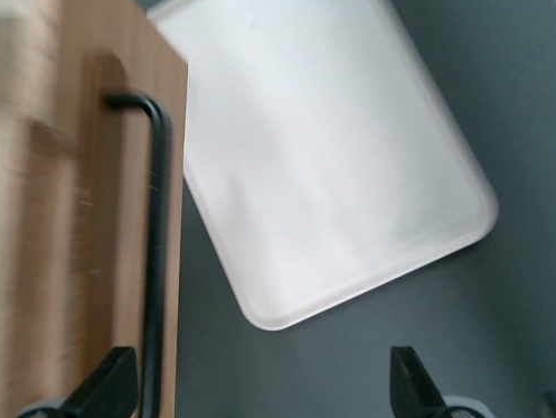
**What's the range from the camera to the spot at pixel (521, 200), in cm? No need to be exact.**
41 cm.

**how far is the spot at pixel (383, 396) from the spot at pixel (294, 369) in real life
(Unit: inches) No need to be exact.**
4 in.

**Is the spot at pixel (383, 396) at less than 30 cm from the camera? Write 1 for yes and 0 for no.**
0

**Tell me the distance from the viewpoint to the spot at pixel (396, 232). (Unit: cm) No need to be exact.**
43 cm.

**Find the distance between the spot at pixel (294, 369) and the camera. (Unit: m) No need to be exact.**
0.44 m.

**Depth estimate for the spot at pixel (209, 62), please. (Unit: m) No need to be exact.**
0.48 m.

